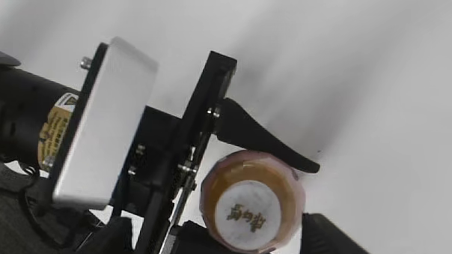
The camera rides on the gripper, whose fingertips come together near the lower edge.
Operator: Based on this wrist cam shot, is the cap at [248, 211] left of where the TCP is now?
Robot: no
